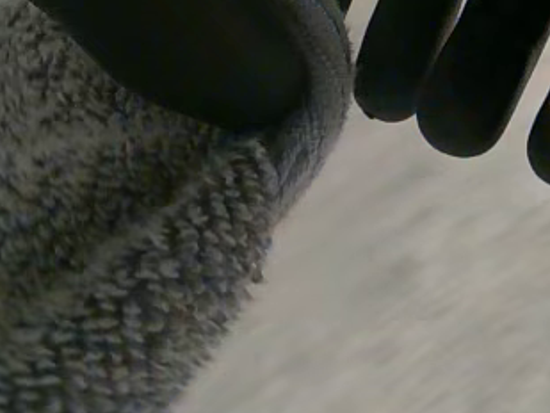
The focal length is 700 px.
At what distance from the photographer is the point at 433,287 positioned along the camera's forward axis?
21.90 inches

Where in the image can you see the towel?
[31,372]

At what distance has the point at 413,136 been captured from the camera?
58.3cm

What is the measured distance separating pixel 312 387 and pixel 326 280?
0.084m

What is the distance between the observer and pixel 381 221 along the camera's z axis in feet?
1.879

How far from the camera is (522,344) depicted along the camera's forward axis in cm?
53.7

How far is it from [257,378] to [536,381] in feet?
0.716

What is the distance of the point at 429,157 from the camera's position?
0.578 m

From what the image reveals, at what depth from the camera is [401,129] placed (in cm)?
58.6

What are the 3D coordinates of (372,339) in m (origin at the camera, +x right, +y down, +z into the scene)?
(0.078, 0.104, 0.556)

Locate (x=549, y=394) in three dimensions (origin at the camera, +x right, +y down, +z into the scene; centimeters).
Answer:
(21.2, 14.6, 52.8)

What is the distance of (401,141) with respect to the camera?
58.3cm

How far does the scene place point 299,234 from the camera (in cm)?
58.1
